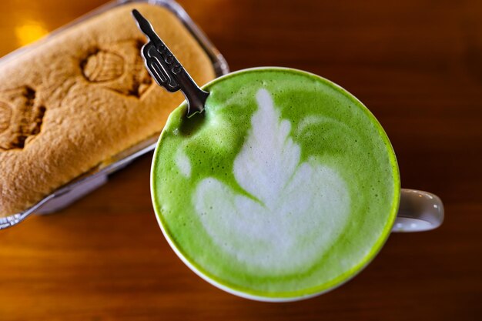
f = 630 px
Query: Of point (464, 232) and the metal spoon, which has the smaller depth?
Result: metal spoon
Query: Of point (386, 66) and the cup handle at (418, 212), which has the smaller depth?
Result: cup handle at (418, 212)
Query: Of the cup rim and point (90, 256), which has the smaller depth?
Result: cup rim
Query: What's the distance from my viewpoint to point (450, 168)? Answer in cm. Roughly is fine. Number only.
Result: 32
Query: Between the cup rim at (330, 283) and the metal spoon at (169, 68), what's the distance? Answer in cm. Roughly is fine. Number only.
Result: 11
